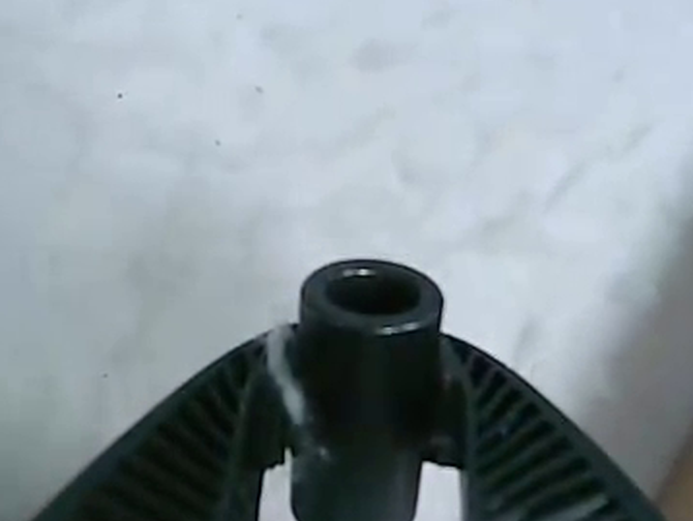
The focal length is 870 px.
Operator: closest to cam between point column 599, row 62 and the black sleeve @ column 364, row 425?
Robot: In the comparison between point column 599, row 62 and the black sleeve @ column 364, row 425, the closer to the camera is the black sleeve @ column 364, row 425.
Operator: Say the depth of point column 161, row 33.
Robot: The z-distance from the camera to point column 161, row 33 is 0.233 m.
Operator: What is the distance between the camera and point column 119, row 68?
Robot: The estimated depth of point column 119, row 68 from the camera is 0.226 m.
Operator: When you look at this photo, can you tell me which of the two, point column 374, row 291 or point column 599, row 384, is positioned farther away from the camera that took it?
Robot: Comparing point column 374, row 291 with point column 599, row 384, the object at greater depth is point column 599, row 384.
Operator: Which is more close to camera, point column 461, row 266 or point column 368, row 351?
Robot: Comparing point column 461, row 266 and point column 368, row 351, the smaller distance from the camera belongs to point column 368, row 351.
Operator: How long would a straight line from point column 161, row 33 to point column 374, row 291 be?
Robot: Point column 374, row 291 lies at a distance from point column 161, row 33 of about 0.128 m.
